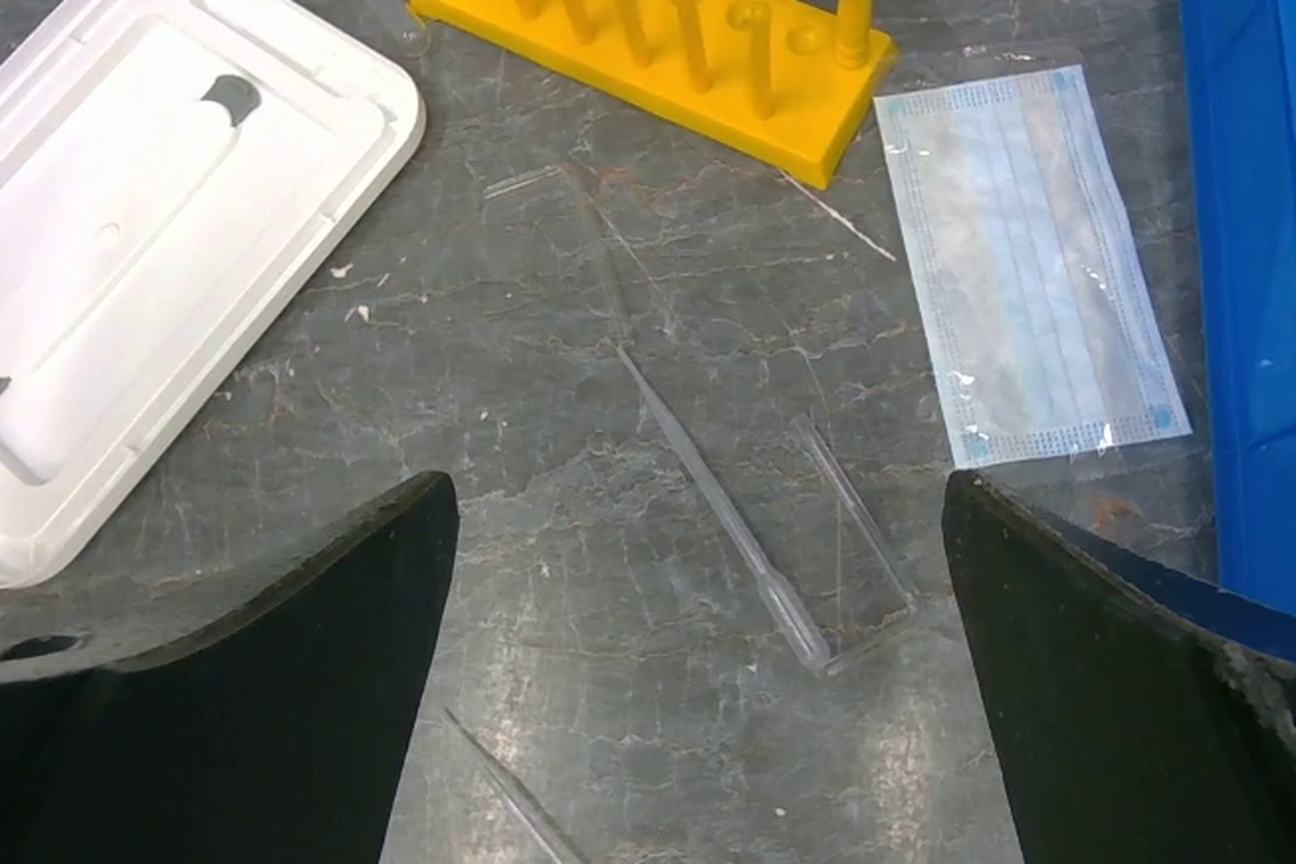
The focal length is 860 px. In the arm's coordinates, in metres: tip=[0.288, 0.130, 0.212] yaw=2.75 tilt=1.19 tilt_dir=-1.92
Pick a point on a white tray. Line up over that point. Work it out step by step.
White tray: pixel (108, 224)
Where the gripper would land: (765, 582)
Gap right in the image ≈ -0.320 m
Gap up in the image ≈ 0.176 m
Image right, in the arm's axes = (cos(yaw), sin(yaw)) = (cos(2.75), sin(2.75)) = (-0.924, 0.382)
Image up, in the arm's axes = (-sin(yaw), cos(yaw)) = (-0.382, -0.924)
Move = gap right · image right + gap up · image up = -0.320 · (-0.924, 0.382) + 0.176 · (-0.382, -0.924) = (0.228, -0.285) m
New position = tip + move = (0.288, 0.130) + (0.228, -0.285) = (0.516, -0.155) m
Distance to move = √(0.228² + (-0.285)²) = 0.365 m
Lined up to begin with (within 0.02 m)? 0.365 ≥ 0.02, so no
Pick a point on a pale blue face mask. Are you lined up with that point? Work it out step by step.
Pale blue face mask: pixel (1053, 373)
Where the gripper would land: (765, 582)
Gap right in the image ≈ 0.119 m
Gap up in the image ≈ 0.082 m
Image right, in the arm's axes = (cos(yaw), sin(yaw)) = (cos(2.75), sin(2.75)) = (-0.924, 0.382)
Image up, in the arm's axes = (-sin(yaw), cos(yaw)) = (-0.382, -0.924)
Move = gap right · image right + gap up · image up = 0.119 · (-0.924, 0.382) + 0.082 · (-0.382, -0.924) = (-0.141, -0.030) m
New position = tip + move = (0.288, 0.130) + (-0.141, -0.030) = (0.147, 0.100) m
Distance to move = √((-0.141)² + (-0.030)²) = 0.144 m
Lined up (within 0.02 m)? 0.144 ≥ 0.02, so no
